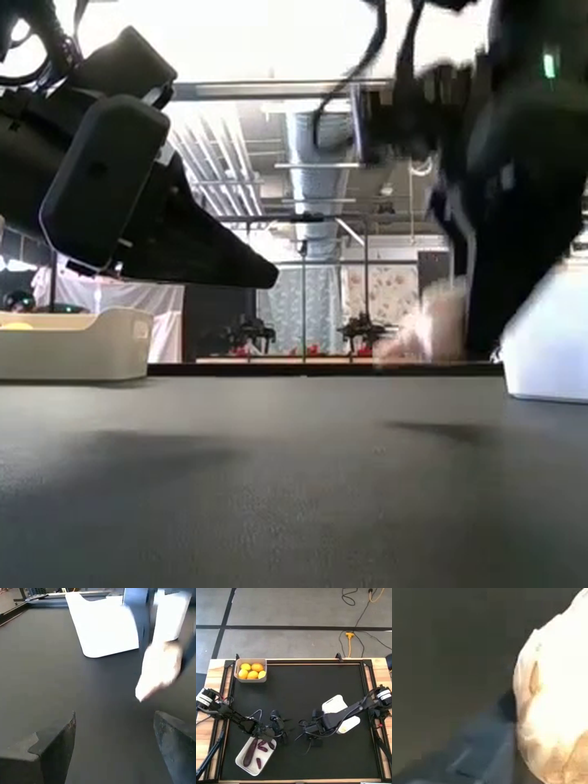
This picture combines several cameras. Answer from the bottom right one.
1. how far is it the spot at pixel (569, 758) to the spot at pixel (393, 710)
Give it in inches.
about 3.3 inches
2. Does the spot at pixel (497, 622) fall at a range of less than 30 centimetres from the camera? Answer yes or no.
yes
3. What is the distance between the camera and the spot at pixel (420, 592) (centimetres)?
about 13.4 centimetres
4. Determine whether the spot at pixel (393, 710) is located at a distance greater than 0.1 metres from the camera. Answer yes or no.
yes
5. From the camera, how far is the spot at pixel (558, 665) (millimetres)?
about 78 millimetres
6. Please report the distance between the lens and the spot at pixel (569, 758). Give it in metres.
about 0.075 metres
